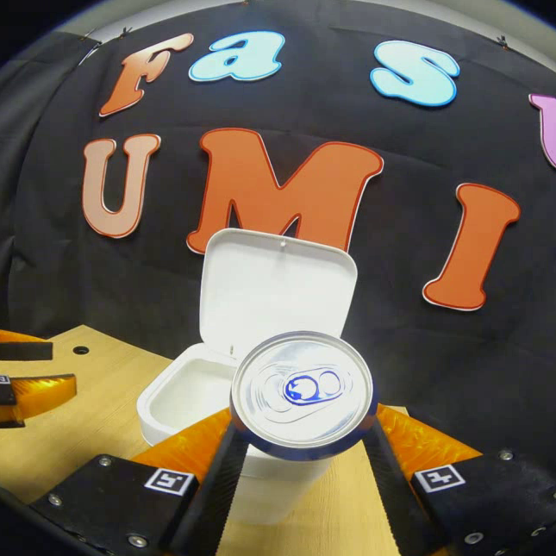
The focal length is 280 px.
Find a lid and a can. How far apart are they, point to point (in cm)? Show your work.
Lid: at (277, 278), depth ~ 33.3 cm
Can: at (303, 400), depth ~ 10.9 cm
Offset across the image ~ 7.5 cm
Depth offset = 33.3 - 10.9 = 22.4 cm
Total distance = sqrt(offset across the image**2 + depth offset**2) = sqrt(7.5**2 + 22.4**2) = 23.6 cm
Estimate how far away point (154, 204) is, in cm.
47.6
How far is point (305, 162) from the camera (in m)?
0.413
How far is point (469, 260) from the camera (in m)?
0.432
